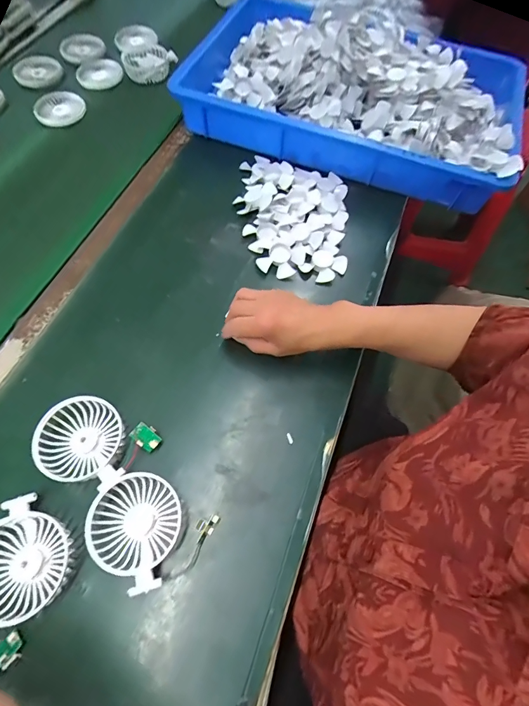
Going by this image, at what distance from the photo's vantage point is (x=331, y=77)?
60.9 centimetres

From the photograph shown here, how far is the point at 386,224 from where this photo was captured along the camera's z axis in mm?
620

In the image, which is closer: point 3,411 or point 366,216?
point 3,411

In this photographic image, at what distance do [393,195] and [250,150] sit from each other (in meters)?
0.26

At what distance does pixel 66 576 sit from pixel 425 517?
337 millimetres

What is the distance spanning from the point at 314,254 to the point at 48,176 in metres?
0.57

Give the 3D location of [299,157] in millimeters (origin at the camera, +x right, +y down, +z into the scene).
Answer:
(59, -333, 608)

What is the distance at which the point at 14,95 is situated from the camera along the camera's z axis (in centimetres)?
67.0

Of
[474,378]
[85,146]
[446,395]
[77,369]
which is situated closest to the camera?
[474,378]

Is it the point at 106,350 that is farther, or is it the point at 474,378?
the point at 106,350

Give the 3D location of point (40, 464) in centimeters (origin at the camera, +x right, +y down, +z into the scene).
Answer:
(-23.4, 11.7, 37.4)

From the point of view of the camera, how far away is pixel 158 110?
2.313 ft

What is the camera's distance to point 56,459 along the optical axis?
1.255 ft

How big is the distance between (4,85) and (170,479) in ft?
2.60

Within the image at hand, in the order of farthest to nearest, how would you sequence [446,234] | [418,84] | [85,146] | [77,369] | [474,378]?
1. [446,234]
2. [85,146]
3. [418,84]
4. [77,369]
5. [474,378]

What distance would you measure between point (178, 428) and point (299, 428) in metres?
0.14

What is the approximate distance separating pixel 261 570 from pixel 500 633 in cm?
22.1

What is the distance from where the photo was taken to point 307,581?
0.41 metres

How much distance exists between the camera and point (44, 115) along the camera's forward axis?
0.64m

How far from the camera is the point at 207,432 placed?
42.1 centimetres

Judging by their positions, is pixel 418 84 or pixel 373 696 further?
pixel 418 84

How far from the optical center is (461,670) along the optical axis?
0.20 metres

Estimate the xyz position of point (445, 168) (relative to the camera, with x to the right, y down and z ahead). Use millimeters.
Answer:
(263, -268, 519)
